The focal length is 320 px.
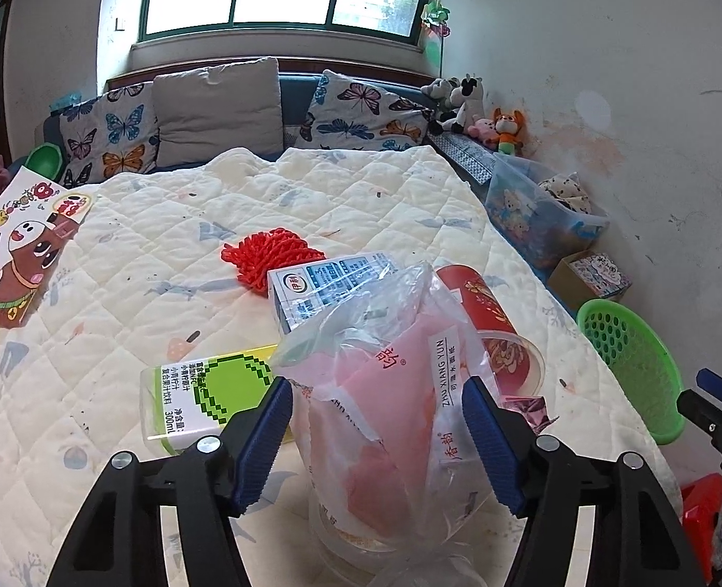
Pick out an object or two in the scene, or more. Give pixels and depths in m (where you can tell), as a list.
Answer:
- blue-and-white milk carton [319, 285]: 0.231 m
- red net [273, 254]
- green juice carton [195, 399]: 0.149 m
- red cup [485, 321]: 0.177 m
- quilted mattress [133, 280]: 0.259 m
- clear plastic lid [423, 586]

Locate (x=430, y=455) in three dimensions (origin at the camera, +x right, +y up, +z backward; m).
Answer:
(0.027, -0.063, -0.111)

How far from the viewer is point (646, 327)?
1.303 feet

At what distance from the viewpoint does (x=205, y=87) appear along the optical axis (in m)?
1.05

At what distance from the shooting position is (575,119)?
91.2cm

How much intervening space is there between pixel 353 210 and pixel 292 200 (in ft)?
0.27

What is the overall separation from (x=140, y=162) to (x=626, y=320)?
1.72m

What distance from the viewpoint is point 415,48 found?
1.76m

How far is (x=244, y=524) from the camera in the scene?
0.14 m

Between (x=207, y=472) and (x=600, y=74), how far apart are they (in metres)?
1.44

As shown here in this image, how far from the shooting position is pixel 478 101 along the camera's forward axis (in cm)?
132.4

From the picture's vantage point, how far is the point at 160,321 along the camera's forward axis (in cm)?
23.2

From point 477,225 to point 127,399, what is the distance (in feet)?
1.49

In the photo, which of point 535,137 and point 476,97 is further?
point 476,97

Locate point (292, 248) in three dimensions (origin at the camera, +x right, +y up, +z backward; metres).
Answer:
(-0.055, 0.036, -0.250)

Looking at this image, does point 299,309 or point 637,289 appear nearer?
point 299,309

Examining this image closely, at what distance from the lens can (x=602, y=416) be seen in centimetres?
22.6

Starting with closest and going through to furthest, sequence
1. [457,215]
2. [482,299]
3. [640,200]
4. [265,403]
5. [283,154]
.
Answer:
[265,403] → [482,299] → [457,215] → [283,154] → [640,200]
